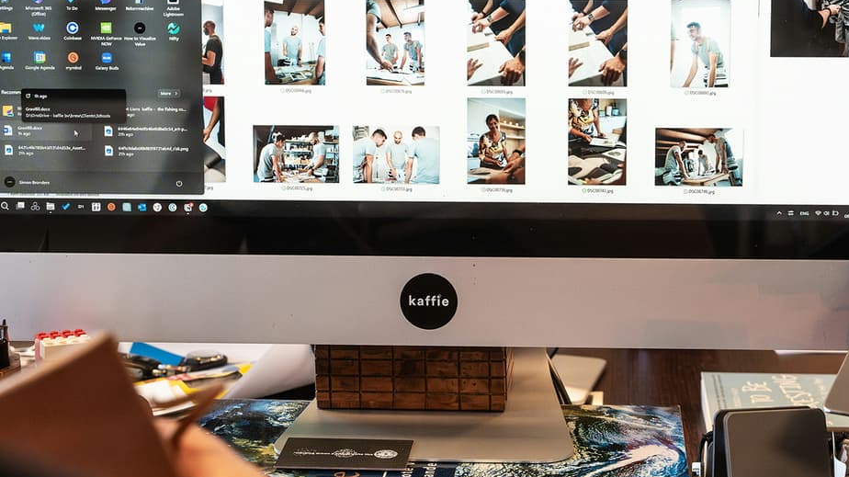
**Question:** Guess how far the monitor stand near 462,428 is from the lens. Use m. Tell me briefly.
**Answer:** 0.986 m.

